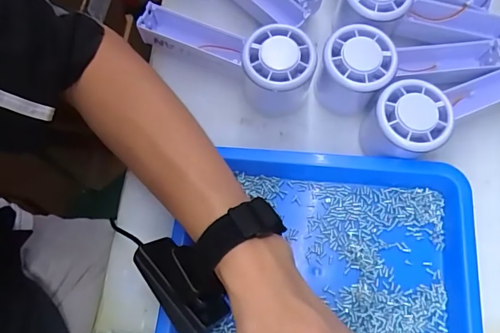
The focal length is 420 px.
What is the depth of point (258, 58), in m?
0.33
